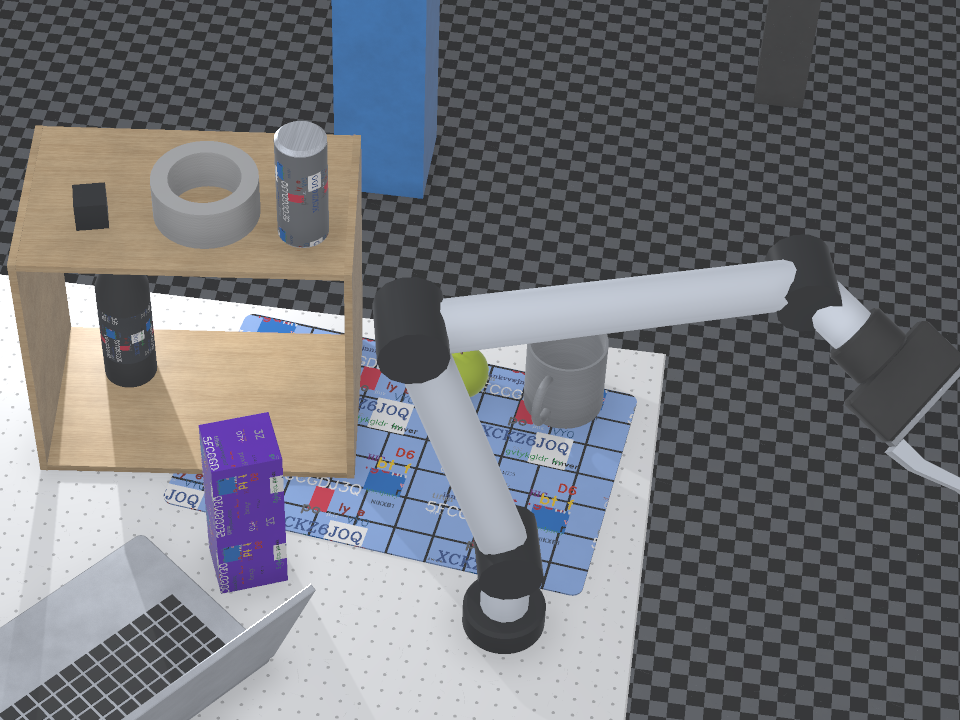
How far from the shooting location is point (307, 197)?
7.792 ft

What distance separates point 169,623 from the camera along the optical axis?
248.9 cm

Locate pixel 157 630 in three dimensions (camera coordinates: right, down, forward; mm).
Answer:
(-338, 284, 2482)

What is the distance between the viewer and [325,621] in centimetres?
251.3

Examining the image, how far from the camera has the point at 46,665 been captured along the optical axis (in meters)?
2.449

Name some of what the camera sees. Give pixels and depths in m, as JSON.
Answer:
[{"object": "mug", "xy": [565, 380], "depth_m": 2.644}, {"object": "cube", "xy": [90, 206], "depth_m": 2.416}]

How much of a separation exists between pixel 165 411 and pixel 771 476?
4.226 ft

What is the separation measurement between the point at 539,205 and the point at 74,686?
183.2 centimetres

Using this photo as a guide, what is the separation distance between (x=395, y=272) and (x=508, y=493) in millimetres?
1641

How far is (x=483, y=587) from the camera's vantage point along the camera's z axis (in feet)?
7.908

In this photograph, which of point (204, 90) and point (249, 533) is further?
point (204, 90)

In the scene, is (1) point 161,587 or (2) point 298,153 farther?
(1) point 161,587

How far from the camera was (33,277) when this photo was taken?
98.85 inches

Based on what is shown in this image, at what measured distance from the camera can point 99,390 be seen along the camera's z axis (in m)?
2.710

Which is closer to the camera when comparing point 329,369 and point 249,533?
point 249,533

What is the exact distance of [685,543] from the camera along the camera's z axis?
11.776 feet

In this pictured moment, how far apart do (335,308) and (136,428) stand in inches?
49.08

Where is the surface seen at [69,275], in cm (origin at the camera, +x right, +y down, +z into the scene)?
(-68.2, -14.0, 393.2)
